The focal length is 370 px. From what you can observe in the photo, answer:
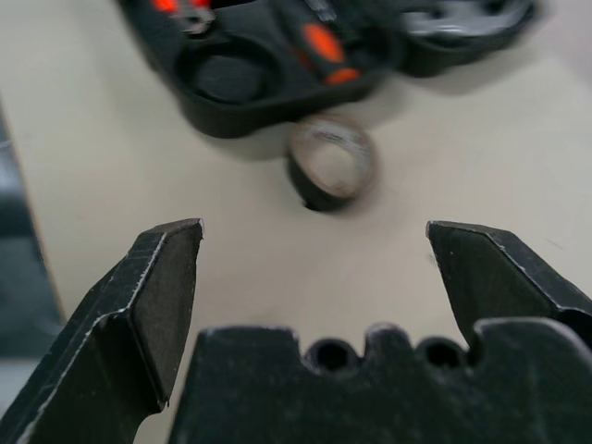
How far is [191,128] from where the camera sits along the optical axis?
0.643 feet

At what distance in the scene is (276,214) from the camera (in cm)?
17.9

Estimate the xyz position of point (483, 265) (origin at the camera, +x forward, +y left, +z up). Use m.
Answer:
(0.078, -0.041, -0.010)

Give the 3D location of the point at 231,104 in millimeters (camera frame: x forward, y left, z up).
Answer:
(193, 32, 60)

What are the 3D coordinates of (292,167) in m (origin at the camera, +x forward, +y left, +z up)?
(0.188, 0.000, 0.026)

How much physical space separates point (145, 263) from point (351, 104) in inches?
7.24

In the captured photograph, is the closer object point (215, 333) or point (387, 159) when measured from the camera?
point (215, 333)

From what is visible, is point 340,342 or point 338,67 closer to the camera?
point 340,342

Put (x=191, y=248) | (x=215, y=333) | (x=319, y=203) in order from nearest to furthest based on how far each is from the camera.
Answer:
(x=215, y=333), (x=191, y=248), (x=319, y=203)

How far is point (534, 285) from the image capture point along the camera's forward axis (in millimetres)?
63

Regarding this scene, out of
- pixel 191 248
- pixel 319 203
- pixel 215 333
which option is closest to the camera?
pixel 215 333

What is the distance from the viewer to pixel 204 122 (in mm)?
184

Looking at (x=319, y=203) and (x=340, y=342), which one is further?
(x=319, y=203)

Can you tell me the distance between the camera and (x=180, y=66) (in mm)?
194

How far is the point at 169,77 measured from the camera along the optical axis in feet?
0.606

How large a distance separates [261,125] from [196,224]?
0.109 meters

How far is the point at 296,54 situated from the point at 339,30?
4.0 cm

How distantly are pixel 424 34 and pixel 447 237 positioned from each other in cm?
20.1

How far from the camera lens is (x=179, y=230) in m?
0.085

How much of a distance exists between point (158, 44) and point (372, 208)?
0.471 feet

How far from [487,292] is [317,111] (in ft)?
0.508

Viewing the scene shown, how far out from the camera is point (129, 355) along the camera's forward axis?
0.198 ft

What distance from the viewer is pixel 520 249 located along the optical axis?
0.237ft
